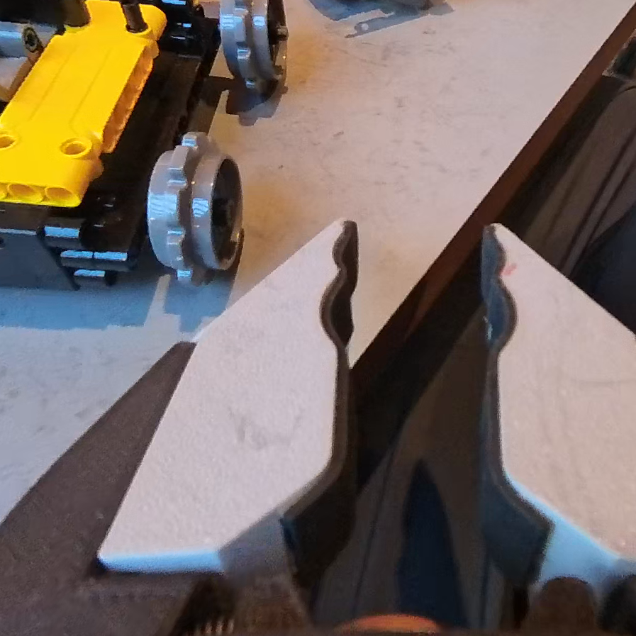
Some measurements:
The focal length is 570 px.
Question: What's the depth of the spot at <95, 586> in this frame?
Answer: approximately 6.8 cm

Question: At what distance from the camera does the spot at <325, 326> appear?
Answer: approximately 9.8 cm

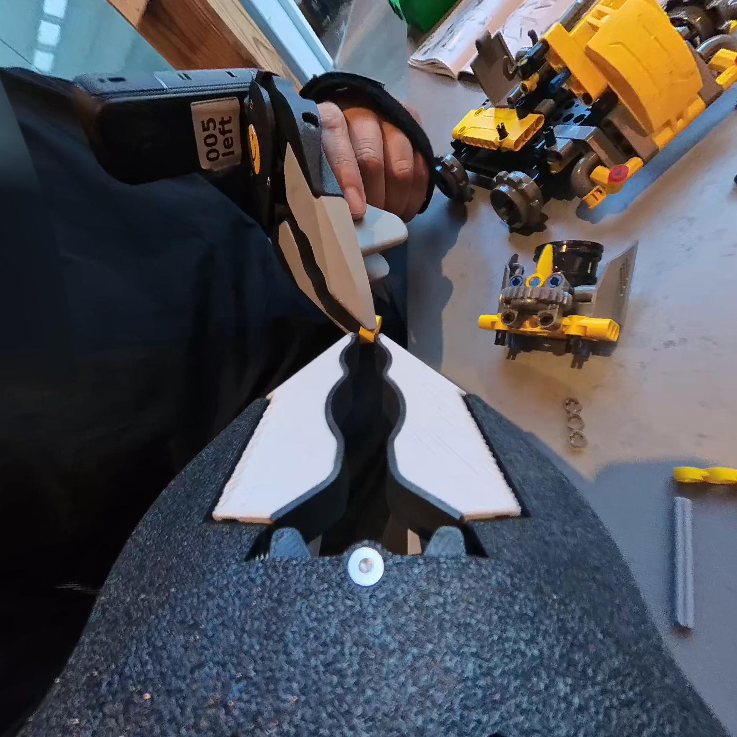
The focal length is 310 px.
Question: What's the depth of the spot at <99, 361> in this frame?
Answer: approximately 21.4 cm

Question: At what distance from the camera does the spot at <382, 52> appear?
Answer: approximately 307.8 cm

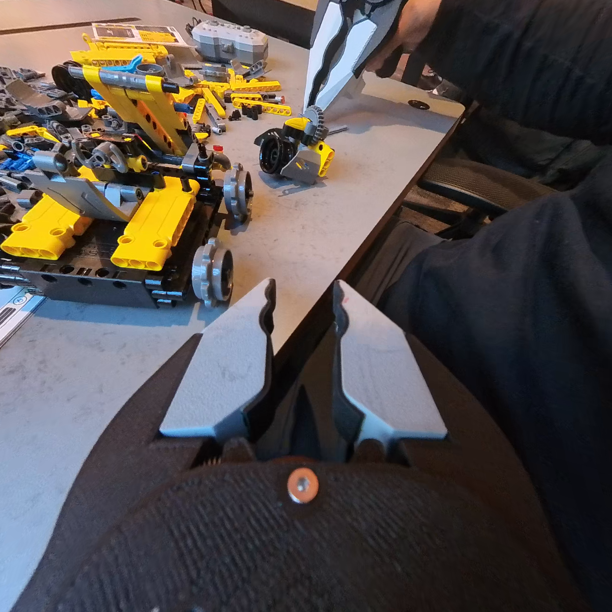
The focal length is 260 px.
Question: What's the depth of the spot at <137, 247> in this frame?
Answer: approximately 12.8 cm

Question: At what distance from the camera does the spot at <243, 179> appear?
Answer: approximately 18.1 cm

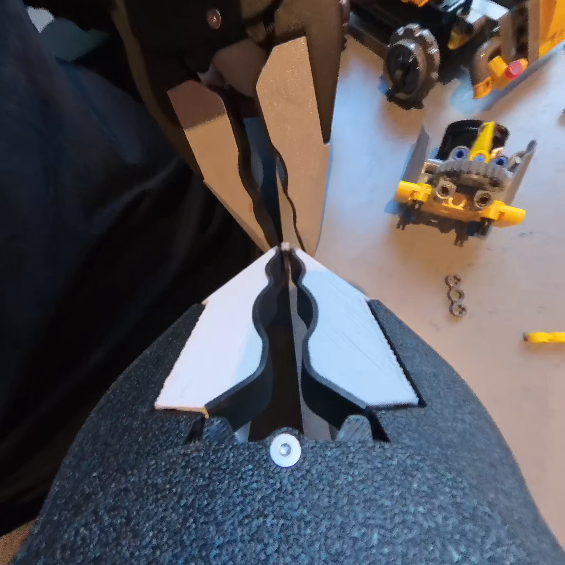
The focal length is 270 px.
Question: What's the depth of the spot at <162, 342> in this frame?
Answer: approximately 8.1 cm

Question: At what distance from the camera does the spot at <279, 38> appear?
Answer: approximately 10.7 cm

